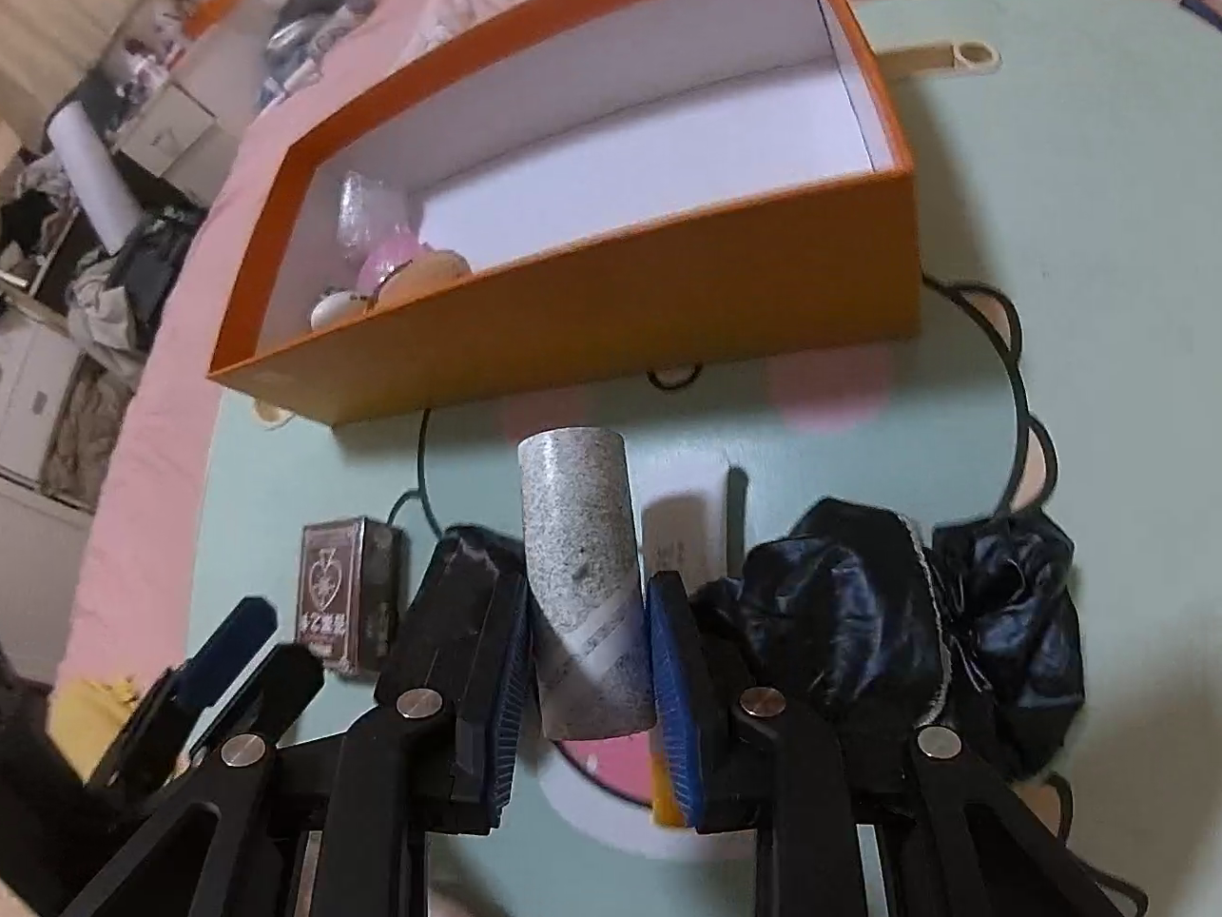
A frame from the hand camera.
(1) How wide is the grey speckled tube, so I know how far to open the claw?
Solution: 0.022 m
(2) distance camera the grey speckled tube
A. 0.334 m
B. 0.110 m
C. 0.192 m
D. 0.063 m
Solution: B
